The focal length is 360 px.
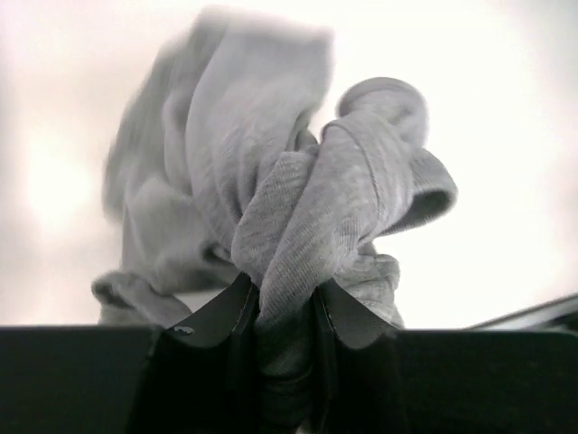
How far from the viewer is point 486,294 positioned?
0.325m

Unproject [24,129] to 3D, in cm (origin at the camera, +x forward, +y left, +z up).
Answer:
(28.1, 21.4, 7.4)

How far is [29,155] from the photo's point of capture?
0.280 metres

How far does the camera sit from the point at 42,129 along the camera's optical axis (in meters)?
0.283

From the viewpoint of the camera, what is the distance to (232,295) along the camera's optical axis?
100 millimetres

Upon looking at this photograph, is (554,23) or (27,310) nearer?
(27,310)

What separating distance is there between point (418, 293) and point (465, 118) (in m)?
0.169

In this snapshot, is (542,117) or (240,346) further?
(542,117)

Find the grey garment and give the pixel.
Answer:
[272, 163]

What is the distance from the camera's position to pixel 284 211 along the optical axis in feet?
0.397

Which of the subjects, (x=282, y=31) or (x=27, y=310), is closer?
(x=27, y=310)

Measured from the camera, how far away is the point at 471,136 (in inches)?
13.05

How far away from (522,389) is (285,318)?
0.072m

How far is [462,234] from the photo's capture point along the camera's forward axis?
1.067ft

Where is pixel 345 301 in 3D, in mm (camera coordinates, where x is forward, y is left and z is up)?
(95, -15, -21)

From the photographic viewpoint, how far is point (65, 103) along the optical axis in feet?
0.938

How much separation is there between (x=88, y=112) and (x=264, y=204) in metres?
0.242

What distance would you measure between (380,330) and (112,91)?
303 millimetres
